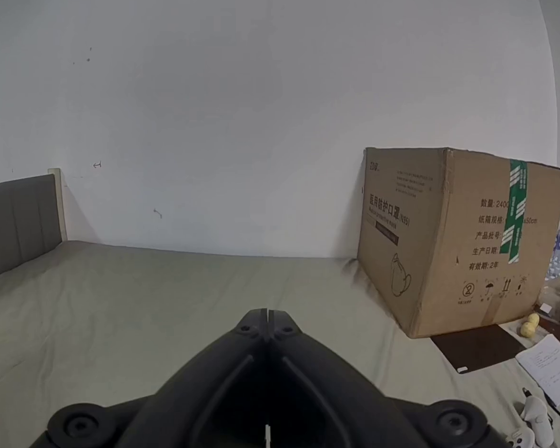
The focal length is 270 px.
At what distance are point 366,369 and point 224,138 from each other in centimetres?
98.3

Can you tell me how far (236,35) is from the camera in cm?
97.0

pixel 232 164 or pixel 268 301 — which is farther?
pixel 232 164

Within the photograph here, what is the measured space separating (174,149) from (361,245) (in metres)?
0.93

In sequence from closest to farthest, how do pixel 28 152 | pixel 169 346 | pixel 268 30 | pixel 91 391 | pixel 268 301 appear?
1. pixel 91 391
2. pixel 169 346
3. pixel 268 301
4. pixel 268 30
5. pixel 28 152

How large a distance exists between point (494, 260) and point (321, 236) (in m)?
0.74

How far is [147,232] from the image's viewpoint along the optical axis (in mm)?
1189

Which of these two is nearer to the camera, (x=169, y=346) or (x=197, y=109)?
(x=169, y=346)

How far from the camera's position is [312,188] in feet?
3.80

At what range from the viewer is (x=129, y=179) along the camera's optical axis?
1124 mm

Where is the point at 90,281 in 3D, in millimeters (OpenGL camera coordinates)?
(-672, -221, -805)

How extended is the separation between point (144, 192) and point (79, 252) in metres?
0.43

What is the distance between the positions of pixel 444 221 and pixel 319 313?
429 mm

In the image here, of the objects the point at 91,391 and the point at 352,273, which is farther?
the point at 352,273

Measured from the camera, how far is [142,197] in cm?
114.8

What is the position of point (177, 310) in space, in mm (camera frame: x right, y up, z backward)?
(-296, -256, -733)

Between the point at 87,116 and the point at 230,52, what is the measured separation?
0.77 m

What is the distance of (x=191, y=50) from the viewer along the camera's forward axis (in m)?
0.98

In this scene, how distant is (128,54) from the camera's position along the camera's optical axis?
3.169 feet

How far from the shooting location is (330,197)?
3.841ft

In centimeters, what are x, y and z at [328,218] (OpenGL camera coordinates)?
(21.4, 2.3, -119.6)

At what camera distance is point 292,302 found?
32.50 inches

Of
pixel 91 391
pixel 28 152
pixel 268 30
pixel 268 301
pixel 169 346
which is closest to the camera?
pixel 91 391
